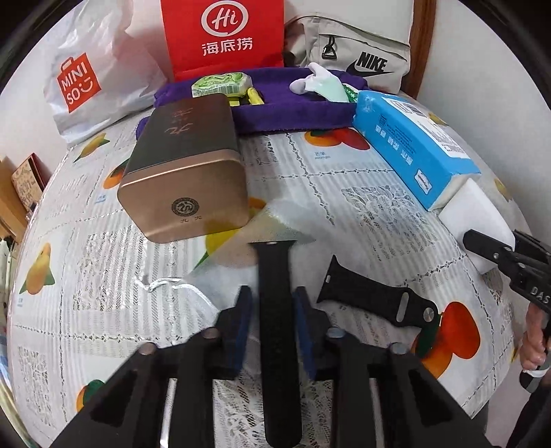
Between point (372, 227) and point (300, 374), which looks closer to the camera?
point (300, 374)

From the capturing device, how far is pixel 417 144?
0.151 metres

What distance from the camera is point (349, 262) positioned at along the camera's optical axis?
0.140m

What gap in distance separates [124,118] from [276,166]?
346 millimetres

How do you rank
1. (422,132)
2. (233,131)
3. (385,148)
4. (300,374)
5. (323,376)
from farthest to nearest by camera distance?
1. (385,148)
2. (422,132)
3. (233,131)
4. (300,374)
5. (323,376)

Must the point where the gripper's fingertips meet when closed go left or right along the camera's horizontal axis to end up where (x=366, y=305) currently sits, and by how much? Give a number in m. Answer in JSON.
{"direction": "right", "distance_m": 0.061}

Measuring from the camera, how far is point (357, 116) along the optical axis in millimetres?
223

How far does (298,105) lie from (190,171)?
0.163 metres

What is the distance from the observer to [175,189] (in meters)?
0.111

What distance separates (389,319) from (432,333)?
0.042 meters

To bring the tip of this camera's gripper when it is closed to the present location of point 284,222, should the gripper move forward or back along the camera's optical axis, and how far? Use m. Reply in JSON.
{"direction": "forward", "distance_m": 0.028}

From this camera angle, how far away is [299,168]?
0.193 meters

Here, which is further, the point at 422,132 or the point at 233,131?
the point at 422,132

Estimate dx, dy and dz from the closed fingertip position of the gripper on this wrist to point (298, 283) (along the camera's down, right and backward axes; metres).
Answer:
(-0.007, 0.017, -0.002)

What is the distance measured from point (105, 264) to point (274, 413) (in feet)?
0.539

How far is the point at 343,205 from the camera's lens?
169 mm

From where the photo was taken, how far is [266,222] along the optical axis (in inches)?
6.21

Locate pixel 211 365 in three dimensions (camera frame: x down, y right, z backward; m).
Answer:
(0.046, -0.022, -0.066)

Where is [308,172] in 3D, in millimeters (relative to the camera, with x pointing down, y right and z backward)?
(-63, 34, -190)

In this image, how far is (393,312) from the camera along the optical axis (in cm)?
11.9

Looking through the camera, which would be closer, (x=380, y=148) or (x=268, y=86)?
(x=380, y=148)

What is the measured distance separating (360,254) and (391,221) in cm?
5.0

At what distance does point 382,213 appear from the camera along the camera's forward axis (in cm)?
16.6

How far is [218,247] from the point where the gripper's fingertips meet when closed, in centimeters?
5.0

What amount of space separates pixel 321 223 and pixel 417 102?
595 mm

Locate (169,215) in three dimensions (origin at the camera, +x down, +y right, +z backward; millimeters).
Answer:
(-15, -67, -126)

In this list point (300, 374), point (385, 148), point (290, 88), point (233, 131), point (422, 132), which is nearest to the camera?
point (300, 374)
